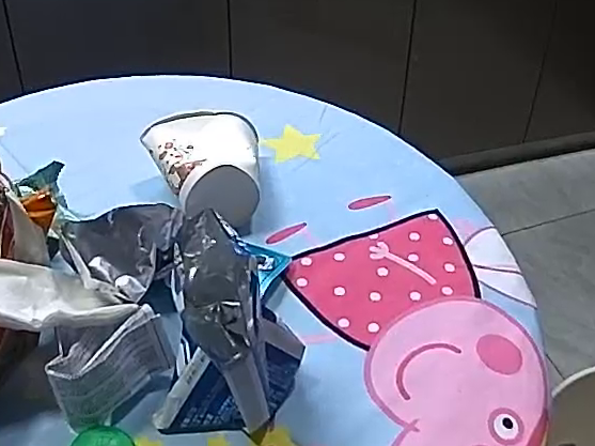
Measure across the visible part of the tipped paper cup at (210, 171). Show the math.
Physical size ≈ 6.5 cm
Edges: (160, 171), (260, 171)
Apparent size = 260 - 160 = 100 px
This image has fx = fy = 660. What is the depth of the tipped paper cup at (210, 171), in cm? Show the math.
Distance from the camera = focal length · physical size / apparent size = 660 · 6.5 / 100 = 42.9 cm
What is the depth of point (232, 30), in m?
0.991
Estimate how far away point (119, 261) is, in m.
0.339
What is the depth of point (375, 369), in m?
0.358
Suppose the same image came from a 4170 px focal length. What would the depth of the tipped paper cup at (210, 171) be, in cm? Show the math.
Distance from the camera = focal length · physical size / apparent size = 4170 · 6.5 / 100 = 271.1 cm
